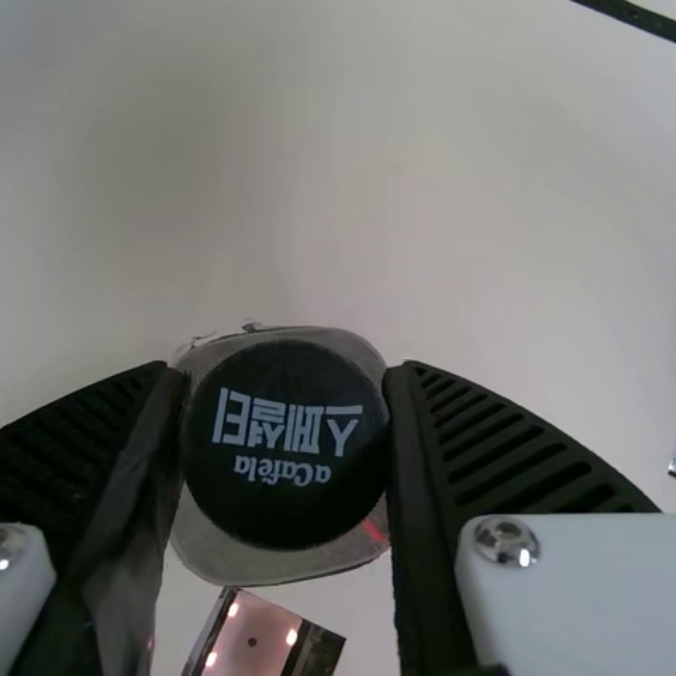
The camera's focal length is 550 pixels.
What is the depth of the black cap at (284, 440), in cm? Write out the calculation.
Physical size ≈ 3.8 cm
Endpoints: (284, 340), (284, 548)
Apparent size = 548 - 340 = 208 px
Distance = focal length × physical size / apparent size = 550 × 3.8 / 208 = 10.0 cm
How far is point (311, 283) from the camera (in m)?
0.274
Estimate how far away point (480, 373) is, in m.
0.273
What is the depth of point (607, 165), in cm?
30.9
